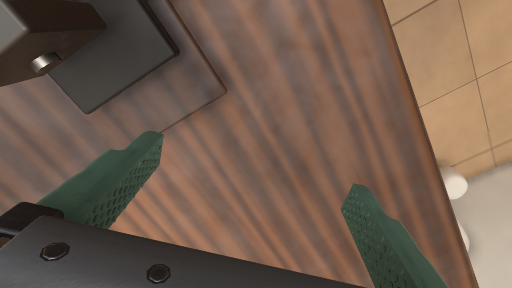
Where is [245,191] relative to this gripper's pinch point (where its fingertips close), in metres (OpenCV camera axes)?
(-0.010, 0.027, 0.095)

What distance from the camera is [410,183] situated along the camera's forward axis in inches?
9.66

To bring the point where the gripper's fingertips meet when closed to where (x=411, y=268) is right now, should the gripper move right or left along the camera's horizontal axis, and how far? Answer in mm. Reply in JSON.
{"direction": "right", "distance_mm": 57}

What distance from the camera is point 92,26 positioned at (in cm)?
12.3

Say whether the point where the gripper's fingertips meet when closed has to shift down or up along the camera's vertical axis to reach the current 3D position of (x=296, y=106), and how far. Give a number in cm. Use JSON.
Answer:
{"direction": "up", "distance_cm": 4.8}

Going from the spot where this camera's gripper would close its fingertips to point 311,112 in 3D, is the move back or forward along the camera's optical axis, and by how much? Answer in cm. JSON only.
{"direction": "forward", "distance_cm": 6.2}

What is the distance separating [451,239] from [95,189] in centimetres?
33.2

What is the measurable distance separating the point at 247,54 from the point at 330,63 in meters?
0.063

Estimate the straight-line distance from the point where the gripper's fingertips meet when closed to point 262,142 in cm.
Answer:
7.6

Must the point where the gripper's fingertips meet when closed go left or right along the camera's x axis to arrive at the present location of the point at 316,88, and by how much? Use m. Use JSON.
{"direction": "right", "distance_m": 0.047}

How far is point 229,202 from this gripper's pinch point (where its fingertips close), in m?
0.110

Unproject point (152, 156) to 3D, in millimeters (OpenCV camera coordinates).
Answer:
(-52, 6, 130)

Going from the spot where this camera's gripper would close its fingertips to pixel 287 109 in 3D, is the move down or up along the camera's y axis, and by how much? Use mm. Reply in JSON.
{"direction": "up", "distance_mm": 45}

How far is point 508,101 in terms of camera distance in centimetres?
96.3

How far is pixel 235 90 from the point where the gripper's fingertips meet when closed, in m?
0.082

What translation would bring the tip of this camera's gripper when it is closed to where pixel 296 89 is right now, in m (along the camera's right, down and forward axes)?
(0.031, -0.060, 0.054)

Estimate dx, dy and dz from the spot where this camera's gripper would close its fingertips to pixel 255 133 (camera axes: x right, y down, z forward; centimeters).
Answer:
(-0.1, -2.6, 7.0)

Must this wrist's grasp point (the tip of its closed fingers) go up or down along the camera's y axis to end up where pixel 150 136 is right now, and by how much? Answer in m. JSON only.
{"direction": "up", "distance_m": 0.021}

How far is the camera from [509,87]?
37.05 inches

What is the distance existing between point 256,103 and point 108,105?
11.2 centimetres
